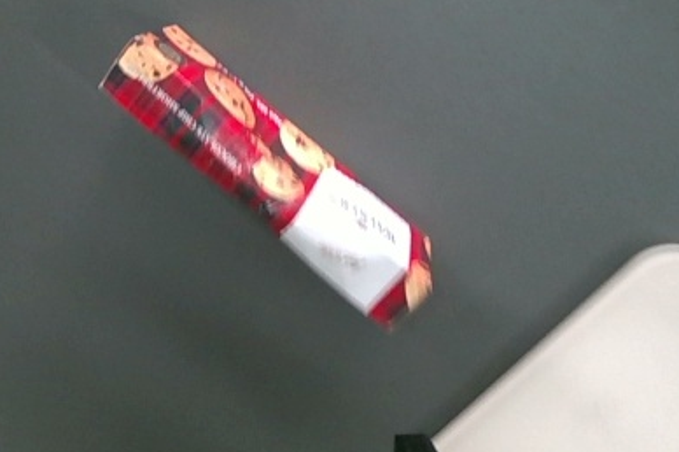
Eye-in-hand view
**Question:** Find the red cookie box and give the pixel. Not visible? Then just say "n/a".
**Answer:** (x=268, y=170)

